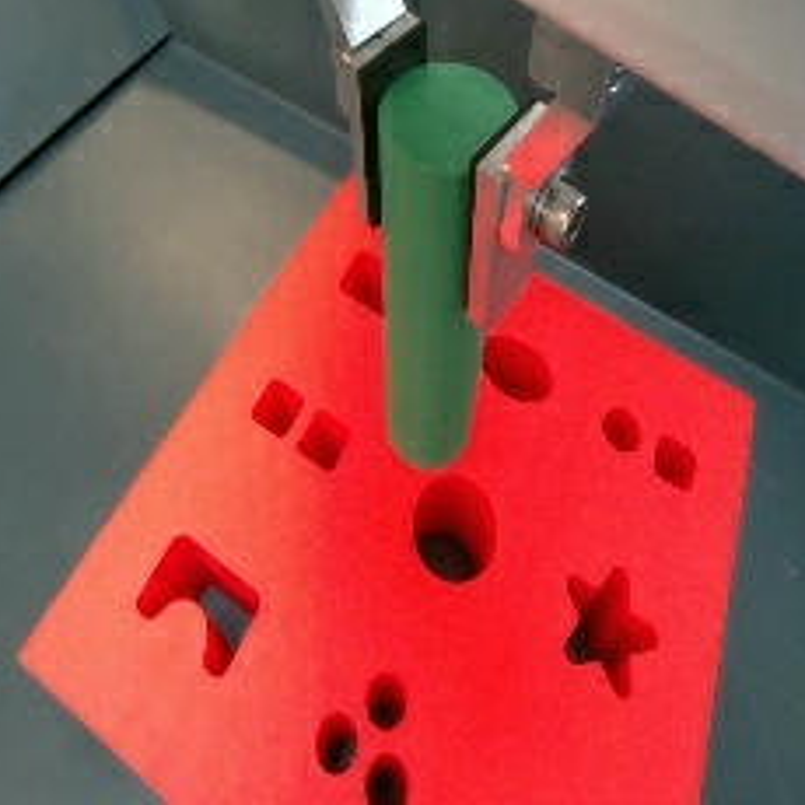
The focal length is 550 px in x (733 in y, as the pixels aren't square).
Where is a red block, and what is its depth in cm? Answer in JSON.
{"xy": [264, 617], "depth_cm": 20.4}
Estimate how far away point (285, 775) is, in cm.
18.3
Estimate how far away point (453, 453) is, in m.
0.187
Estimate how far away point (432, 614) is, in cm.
21.0
